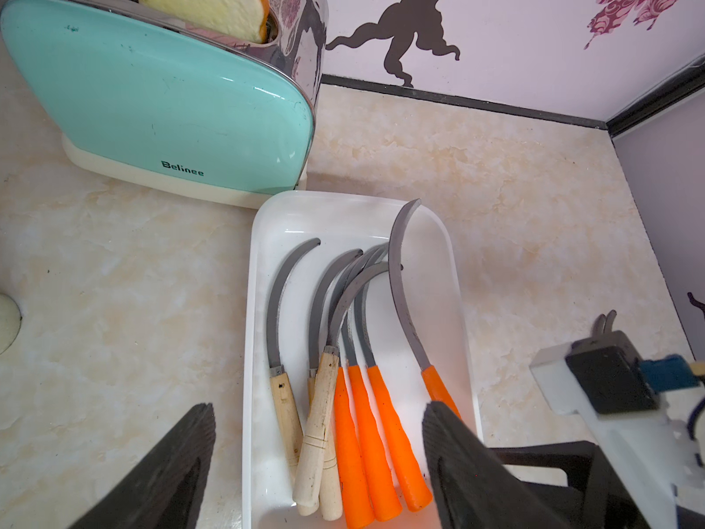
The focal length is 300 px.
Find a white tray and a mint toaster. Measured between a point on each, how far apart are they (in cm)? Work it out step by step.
White tray: pixel (352, 221), depth: about 39.0 cm
Mint toaster: pixel (181, 109), depth: about 24.2 cm
Gap across the image: about 17.3 cm
Depth gap = 39.0 - 24.2 = 14.8 cm
Straight-line distance = sqrt(gap across the image^2 + depth gap^2) = sqrt(17.3^2 + 14.8^2) = 22.8 cm
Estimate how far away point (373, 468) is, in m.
0.318
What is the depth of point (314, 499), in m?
0.264
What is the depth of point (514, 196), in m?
0.528
